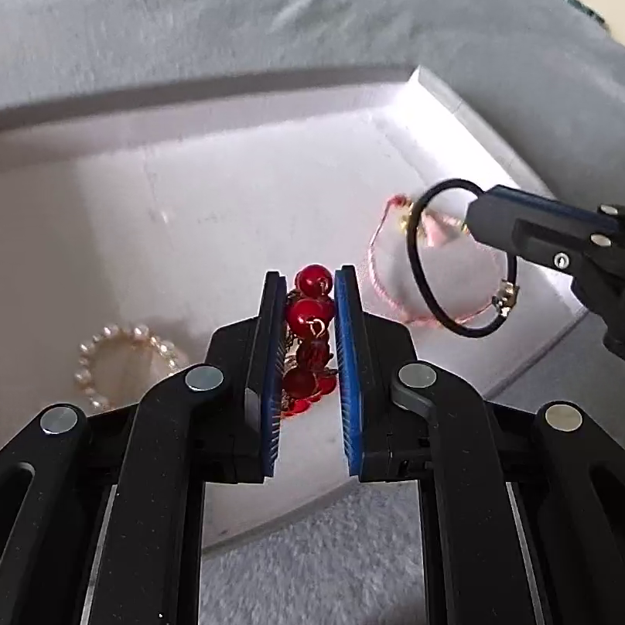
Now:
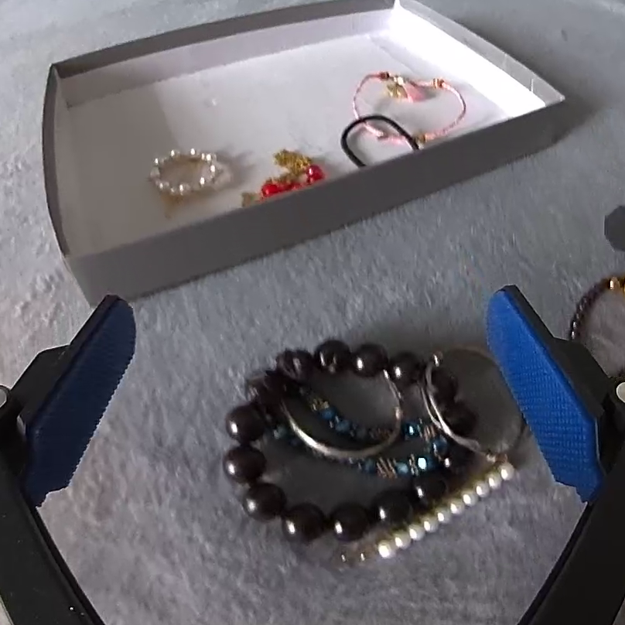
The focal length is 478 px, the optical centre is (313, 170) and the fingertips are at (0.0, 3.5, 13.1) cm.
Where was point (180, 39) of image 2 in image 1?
[119, 103]
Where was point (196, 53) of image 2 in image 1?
[141, 124]
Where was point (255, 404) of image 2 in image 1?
out of view
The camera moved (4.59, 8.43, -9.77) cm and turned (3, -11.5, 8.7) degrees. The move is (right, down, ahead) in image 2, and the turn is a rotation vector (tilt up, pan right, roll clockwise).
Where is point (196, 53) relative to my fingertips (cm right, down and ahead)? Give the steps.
Same point in image 1: (141, 124)
Lens distortion: small
Corrected for the turn = (141, 124) rotated by (-3, 11.5, -8.7) degrees = (241, 169)
Disparity in y = 169 - 53 = 116 px
Pixels from centre = 169 - 170 = -1 px
Depth = (focal length × move down - pixels from centre × move ahead) / disparity = (478 × 8.43 - (-1) × (-9.77)) / 116 = (4029.54 - 9.77) / 116 = 4019.77 / 116 = 34.7 cm
Right of the camera ≈ -8.8 cm
Down from the camera ≈ -8.8 cm
From the fingertips = (right, down, depth) - fingertips = (-8.8, -8.8, 34.7) - (0.0, 3.5, 13.1) = (-8.8, -12.3, 21.6) cm
Between the fingers? no
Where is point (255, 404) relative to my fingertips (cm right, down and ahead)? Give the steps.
Same point in image 1: out of view, so can't triangulate
Depth ≈ 15.0 cm
Right of the camera ≈ -2.0 cm
Down from the camera ≈ 8.1 cm
From the fingertips = (right, down, depth) - fingertips = (-2.0, 8.1, 15.0) - (0.0, 3.5, 13.1) = (-2.0, 4.6, 1.9) cm
Between the fingers? no
